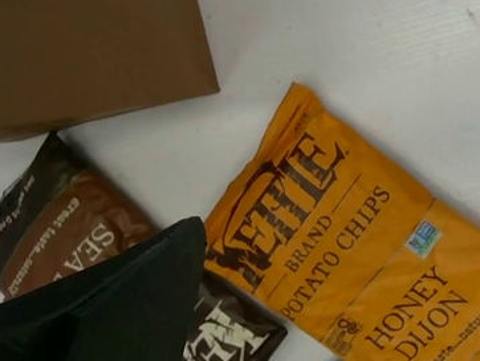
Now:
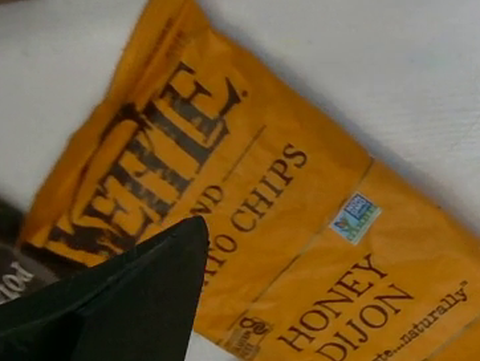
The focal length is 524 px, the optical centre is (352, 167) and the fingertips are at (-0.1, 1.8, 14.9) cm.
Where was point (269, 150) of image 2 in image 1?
[363, 191]
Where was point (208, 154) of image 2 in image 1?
[322, 194]
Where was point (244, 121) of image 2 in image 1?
[347, 171]
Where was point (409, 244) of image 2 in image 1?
[462, 258]
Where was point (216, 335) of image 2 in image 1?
[320, 333]
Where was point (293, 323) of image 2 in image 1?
[377, 324]
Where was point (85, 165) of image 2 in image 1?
[235, 204]
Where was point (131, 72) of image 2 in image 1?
[272, 140]
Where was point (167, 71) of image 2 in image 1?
[296, 138]
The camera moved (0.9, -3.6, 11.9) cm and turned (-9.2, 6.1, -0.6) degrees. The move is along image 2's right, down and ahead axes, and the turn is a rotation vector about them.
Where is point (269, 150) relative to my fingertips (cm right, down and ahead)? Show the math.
In image 1: (363, 191)
Lens distortion: small
Without the rotation = (363, 191) rotated by (9.2, -6.1, 0.6) degrees = (307, 106)
Disparity in y = 106 - 150 = -44 px
Pixels from centre = 106 - 167 = -61 px
Depth = (focal length · move down - pixels from centre · move ahead) / disparity = (524 · (-3.6) - (-61) · 11.9) / (-44) = (-1886.4 - (-725.9)) / (-44) = -1160.5 / (-44) = 26.4 cm
Right of the camera = (x - centre x) · depth / focal length = (269 - 352) · 26.4 / 524 = -4.2 cm
Down from the camera = (y - centre y) · depth / focal length = (150 - 167) · 26.4 / 524 = -0.9 cm
Offset = (right, down, depth) - fingertips = (-4.2, -0.9, 26.4) - (-0.1, 1.8, 14.9) = (-4.1, -2.7, 11.5) cm
Between the fingers? no
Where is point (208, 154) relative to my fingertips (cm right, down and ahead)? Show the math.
In image 1: (322, 194)
Lens distortion: small
Without the rotation = (322, 194) rotated by (9.2, -6.1, 0.6) degrees = (265, 109)
Disparity in x = 265 - 208 = 57 px
Pixels from centre = 265 - 352 = -87 px
Depth = (focal length · move right - pixels from centre · move ahead) / disparity = (524 · 0.9 - (-87) · 11.9) / 57 = (471.6 - (-1035.3)) / 57 = 1506.9 / 57 = 26.4 cm
Right of the camera = (x - centre x) · depth / focal length = (208 - 352) · 26.4 / 524 = -7.3 cm
Down from the camera = (y - centre y) · depth / focal length = (154 - 167) · 26.4 / 524 = -0.7 cm
Offset = (right, down, depth) - fingertips = (-7.3, -0.7, 26.4) - (-0.1, 1.8, 14.9) = (-7.2, -2.5, 11.5) cm
Between the fingers? no
